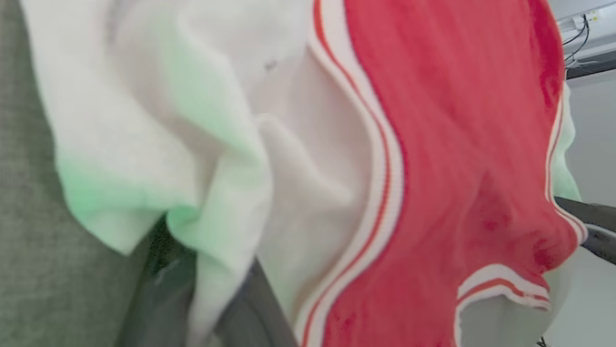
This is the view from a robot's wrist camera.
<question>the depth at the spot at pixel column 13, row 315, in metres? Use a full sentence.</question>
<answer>The range from the camera to the spot at pixel column 13, row 315 is 0.074 meters.</answer>
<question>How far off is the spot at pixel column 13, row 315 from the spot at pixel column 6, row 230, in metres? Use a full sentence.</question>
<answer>The spot at pixel column 6, row 230 and the spot at pixel column 13, row 315 sit about 0.016 meters from each other.</answer>
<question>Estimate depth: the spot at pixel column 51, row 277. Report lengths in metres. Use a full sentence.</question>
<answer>From the viewpoint of this photo, the spot at pixel column 51, row 277 is 0.080 meters away.</answer>
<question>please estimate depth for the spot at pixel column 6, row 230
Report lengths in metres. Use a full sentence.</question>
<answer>In this image, the depth of the spot at pixel column 6, row 230 is roughly 0.072 meters.</answer>
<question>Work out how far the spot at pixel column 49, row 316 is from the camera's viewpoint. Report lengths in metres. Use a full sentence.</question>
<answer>The distance from the camera to the spot at pixel column 49, row 316 is 0.080 meters.</answer>
